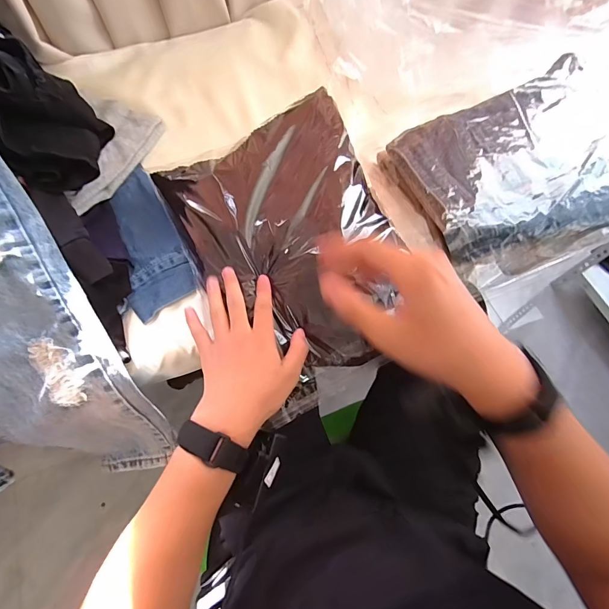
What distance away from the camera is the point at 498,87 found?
0.56m

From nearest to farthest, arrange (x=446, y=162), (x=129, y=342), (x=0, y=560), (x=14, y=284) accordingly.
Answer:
(x=14, y=284) → (x=129, y=342) → (x=446, y=162) → (x=0, y=560)

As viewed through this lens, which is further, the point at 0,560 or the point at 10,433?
the point at 0,560

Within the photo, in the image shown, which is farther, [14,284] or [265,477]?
[14,284]

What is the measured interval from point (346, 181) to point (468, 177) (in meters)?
0.16

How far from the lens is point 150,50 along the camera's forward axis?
2.139ft

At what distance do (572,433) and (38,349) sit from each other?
485 mm

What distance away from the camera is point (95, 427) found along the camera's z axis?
408 millimetres

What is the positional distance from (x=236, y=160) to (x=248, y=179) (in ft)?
0.16

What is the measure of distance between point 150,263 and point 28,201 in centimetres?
13.6

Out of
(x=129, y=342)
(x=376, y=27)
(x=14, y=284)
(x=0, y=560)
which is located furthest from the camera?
(x=0, y=560)

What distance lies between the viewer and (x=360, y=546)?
36.8cm

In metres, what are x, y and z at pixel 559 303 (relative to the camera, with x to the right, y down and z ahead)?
(0.863, -0.003, 1.231)

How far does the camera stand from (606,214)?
17.35 inches

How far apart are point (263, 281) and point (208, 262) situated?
0.07 metres

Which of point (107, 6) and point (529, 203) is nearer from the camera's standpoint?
point (529, 203)

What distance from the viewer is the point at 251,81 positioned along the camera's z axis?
0.61 m

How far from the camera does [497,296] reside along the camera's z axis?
49.03 inches

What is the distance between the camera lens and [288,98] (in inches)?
22.92

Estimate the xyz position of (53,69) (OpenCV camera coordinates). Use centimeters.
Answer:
(-42.4, -39.6, 60.3)

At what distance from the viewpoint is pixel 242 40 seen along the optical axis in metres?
0.66

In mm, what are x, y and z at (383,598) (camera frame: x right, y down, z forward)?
(66, 246, 293)

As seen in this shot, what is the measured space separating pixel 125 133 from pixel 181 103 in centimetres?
11.0
